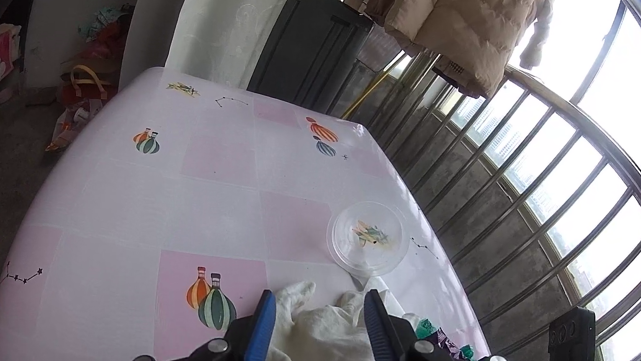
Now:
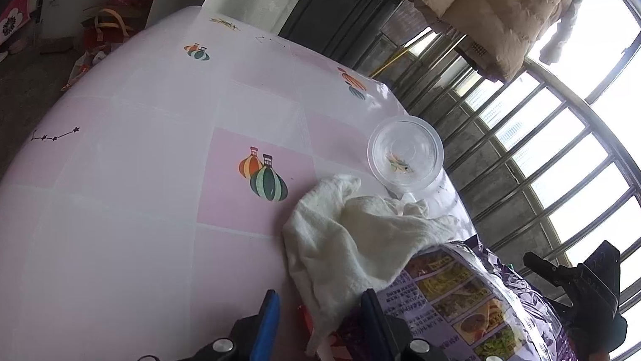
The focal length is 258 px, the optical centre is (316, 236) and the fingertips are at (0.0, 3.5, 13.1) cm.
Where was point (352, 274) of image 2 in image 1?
out of view
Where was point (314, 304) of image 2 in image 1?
out of view
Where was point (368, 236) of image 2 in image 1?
out of view
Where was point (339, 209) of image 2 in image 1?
[288, 329]
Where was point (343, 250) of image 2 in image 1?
out of view
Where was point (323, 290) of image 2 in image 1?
out of view
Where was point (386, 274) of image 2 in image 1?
out of view
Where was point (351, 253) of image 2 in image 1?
out of view
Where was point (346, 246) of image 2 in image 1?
out of view
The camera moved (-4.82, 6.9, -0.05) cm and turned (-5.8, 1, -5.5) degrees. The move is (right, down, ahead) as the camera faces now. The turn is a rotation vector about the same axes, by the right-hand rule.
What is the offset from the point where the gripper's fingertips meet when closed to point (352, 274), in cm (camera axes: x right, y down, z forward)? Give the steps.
In image 1: out of view, so can't triangulate
Depth ≈ 13.1 cm
Right of the camera = (x − centre x) × depth / focal length = (352 − 316) × 13.1 / 258 = 1.8 cm
Down from the camera = (y − centre y) × depth / focal length = (274 − 236) × 13.1 / 258 = 1.9 cm
Offset = (right, down, depth) − fingertips = (1.8, 1.9, 13.1) − (0.0, 3.5, 13.1) = (1.8, -1.6, 0.0) cm
Is that point where the fingertips would close? maybe
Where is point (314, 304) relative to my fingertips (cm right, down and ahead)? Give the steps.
In image 1: out of view, so can't triangulate
Depth ≈ 12.8 cm
Right of the camera = (x − centre x) × depth / focal length = (314 − 316) × 12.8 / 258 = -0.1 cm
Down from the camera = (y − centre y) × depth / focal length = (304 − 236) × 12.8 / 258 = 3.4 cm
Offset = (right, down, depth) − fingertips = (-0.1, 3.4, 12.8) − (0.0, 3.5, 13.1) = (-0.1, -0.1, -0.3) cm
Is that point where the fingertips would close? yes
